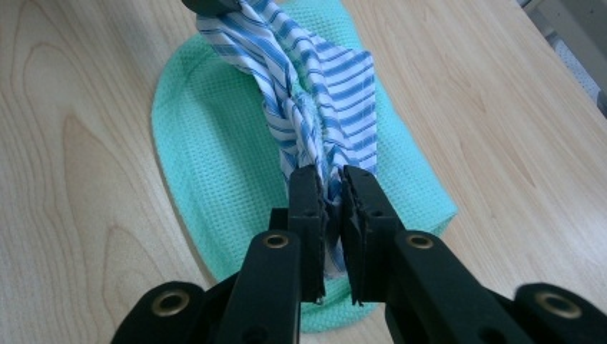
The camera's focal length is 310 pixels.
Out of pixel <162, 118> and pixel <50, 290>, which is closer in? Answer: Pixel <50, 290>.
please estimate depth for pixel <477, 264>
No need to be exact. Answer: 8 inches.
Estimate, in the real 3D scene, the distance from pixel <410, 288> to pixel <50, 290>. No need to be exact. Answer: 5 inches.
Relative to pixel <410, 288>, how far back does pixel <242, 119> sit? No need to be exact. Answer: 4 inches.
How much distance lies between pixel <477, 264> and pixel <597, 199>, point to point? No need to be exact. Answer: 7 inches.
